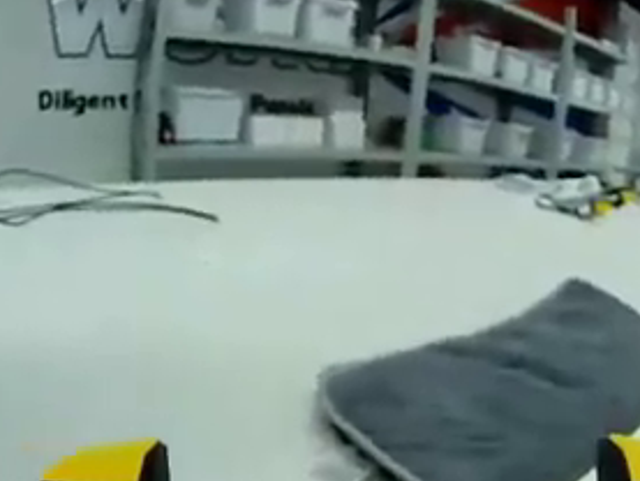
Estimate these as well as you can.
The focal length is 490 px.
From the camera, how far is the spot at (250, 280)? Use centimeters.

Maybe 58.7 cm.

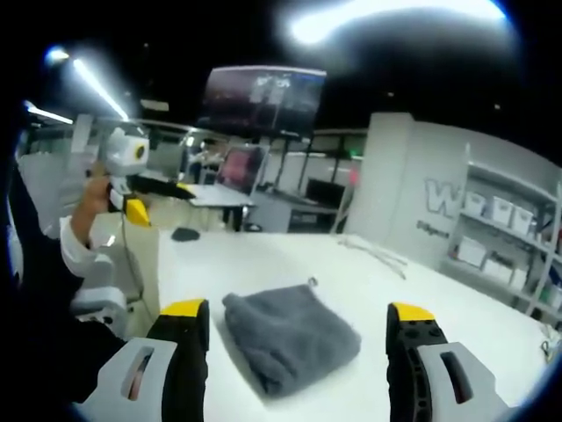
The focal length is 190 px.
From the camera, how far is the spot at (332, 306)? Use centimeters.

Maybe 40.9 cm.

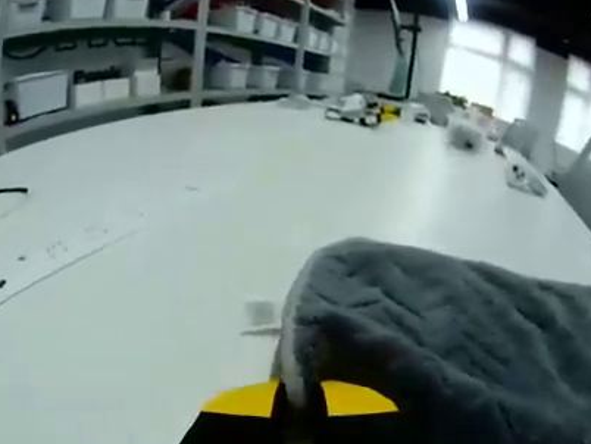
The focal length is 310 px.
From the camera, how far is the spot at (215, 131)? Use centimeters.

Maybe 65.1 cm.

